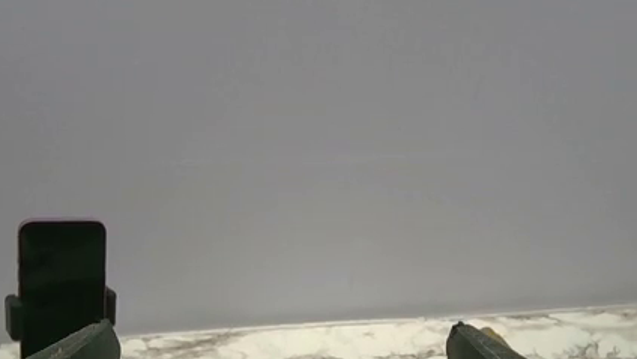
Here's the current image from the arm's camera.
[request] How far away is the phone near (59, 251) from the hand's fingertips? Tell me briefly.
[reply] The phone near (59, 251) is located 0.395m from the end effector's fingertips.
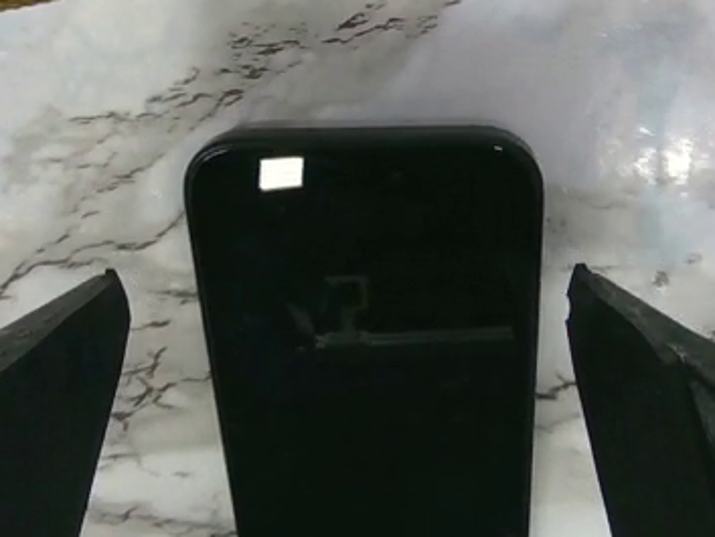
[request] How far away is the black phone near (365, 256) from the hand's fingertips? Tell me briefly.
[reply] The black phone near (365, 256) is located 0.016m from the end effector's fingertips.
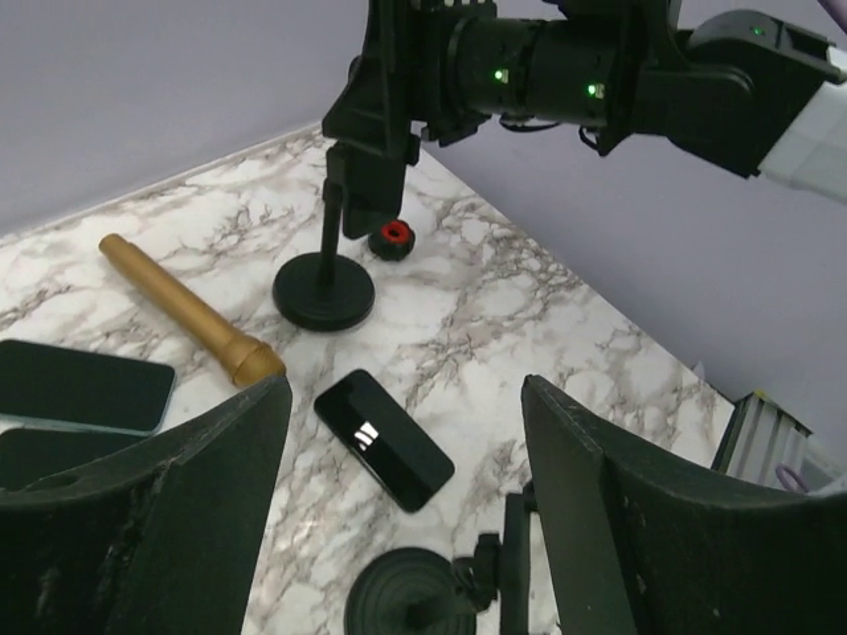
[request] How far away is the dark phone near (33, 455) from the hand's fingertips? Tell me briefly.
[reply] The dark phone near (33, 455) is located 0.405m from the end effector's fingertips.
